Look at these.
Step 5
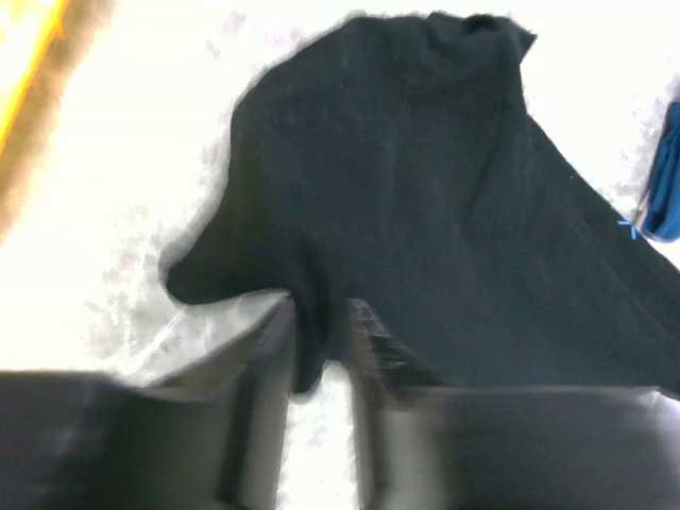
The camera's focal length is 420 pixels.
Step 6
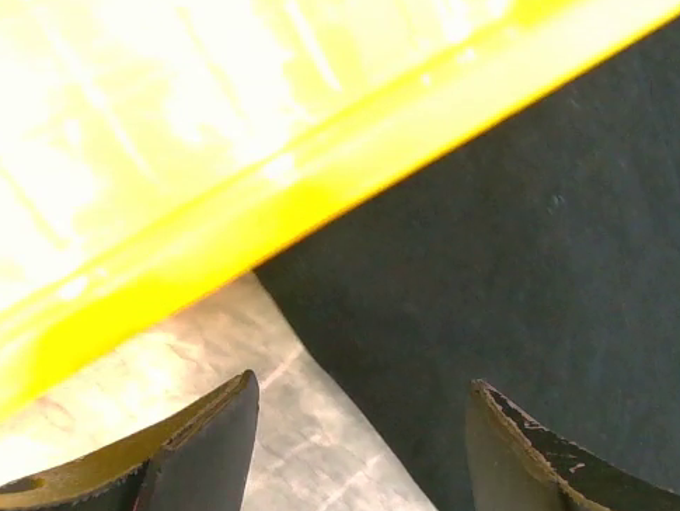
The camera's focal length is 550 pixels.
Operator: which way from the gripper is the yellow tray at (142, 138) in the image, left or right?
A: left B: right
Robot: A
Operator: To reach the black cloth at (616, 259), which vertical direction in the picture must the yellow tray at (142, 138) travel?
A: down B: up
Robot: A
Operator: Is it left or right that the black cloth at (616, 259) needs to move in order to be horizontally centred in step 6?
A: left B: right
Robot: A
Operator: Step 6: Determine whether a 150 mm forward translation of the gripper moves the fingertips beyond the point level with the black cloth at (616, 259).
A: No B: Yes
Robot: B
